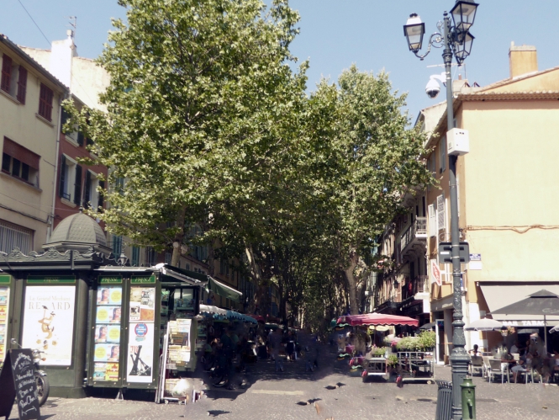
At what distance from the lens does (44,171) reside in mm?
24206

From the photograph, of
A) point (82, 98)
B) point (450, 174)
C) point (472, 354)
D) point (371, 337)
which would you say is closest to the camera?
point (450, 174)

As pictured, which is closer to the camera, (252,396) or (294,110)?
(252,396)

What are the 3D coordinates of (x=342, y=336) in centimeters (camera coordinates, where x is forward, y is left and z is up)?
(3581, -363, -725)

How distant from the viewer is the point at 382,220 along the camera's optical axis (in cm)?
3522

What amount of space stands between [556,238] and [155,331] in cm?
1897

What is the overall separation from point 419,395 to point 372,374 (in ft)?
11.8

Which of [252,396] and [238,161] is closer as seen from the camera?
[252,396]

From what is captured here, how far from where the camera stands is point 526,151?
2627cm

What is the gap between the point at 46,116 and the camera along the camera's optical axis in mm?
24663

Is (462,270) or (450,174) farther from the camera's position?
(462,270)

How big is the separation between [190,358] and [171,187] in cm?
739

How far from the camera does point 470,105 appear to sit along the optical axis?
2685 centimetres

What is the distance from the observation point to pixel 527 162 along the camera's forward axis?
26158mm

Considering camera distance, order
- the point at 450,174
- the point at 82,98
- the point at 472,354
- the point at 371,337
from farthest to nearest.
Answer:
1. the point at 371,337
2. the point at 82,98
3. the point at 472,354
4. the point at 450,174

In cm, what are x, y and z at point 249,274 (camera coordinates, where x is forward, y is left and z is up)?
(4344, 210, -451)

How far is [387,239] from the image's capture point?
60078 millimetres

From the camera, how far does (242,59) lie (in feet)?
72.2

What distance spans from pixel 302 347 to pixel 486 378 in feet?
64.4

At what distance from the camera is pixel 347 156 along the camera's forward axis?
3385 centimetres

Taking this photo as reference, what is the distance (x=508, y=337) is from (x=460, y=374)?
53.6ft

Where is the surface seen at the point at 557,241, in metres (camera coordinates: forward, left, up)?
(25.48, -11.46, -1.28)

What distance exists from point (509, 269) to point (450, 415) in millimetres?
16605
